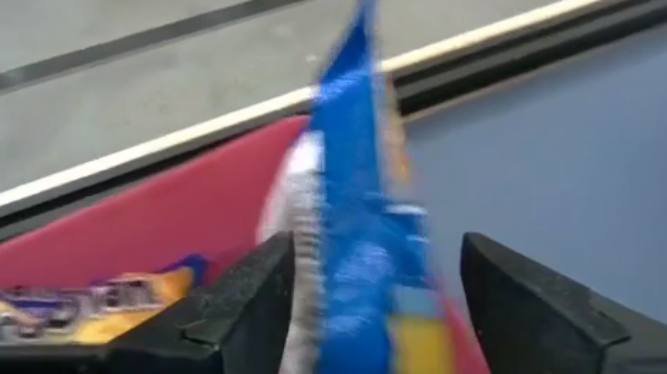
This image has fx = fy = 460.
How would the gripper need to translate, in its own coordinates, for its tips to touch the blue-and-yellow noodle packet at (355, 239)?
6 millimeters to the left, 8 millimeters up, 9 millimeters back.
